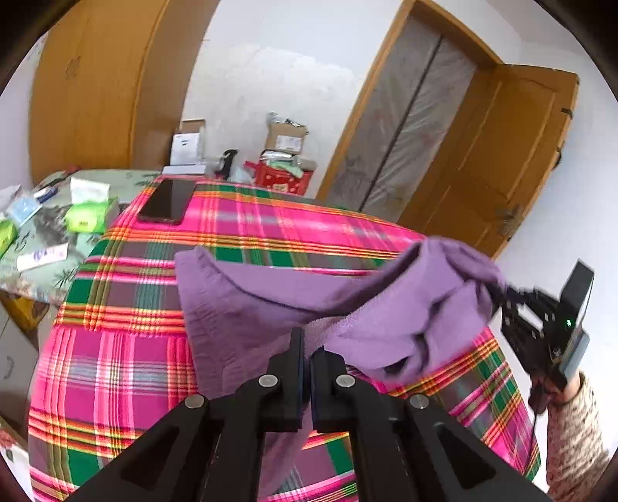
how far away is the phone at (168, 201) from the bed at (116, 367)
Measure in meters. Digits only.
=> 0.299
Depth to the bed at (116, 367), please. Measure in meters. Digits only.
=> 0.156
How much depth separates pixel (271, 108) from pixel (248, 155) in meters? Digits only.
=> 0.177
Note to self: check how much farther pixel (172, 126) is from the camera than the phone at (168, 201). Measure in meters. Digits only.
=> 0.620
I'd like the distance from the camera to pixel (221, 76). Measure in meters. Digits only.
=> 0.920
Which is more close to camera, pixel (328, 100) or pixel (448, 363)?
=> pixel (448, 363)
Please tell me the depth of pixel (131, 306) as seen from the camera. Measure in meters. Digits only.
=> 0.208
